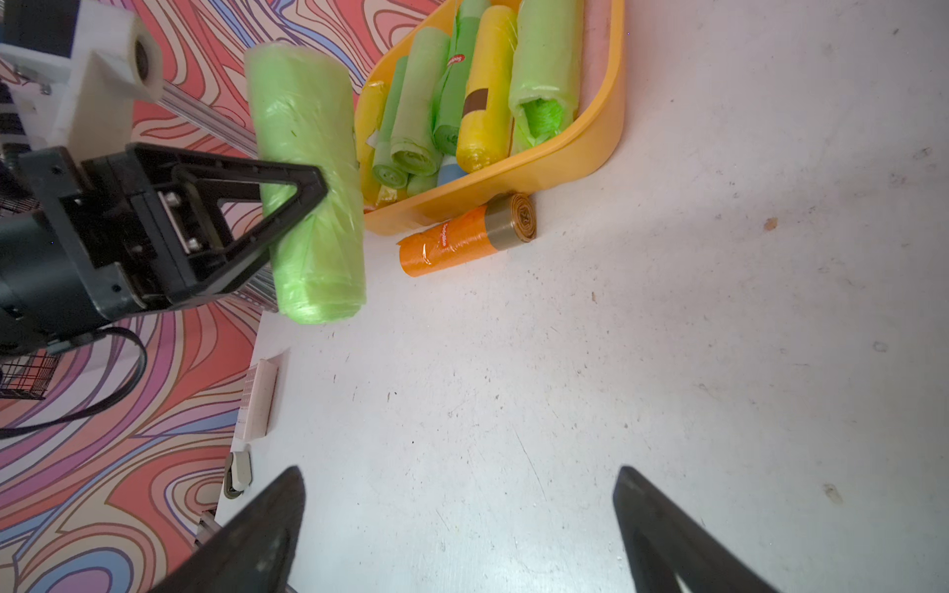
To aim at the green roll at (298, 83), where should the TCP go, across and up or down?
93 mm left / 105 mm up
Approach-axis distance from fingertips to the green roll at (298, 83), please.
Approximately 157 mm
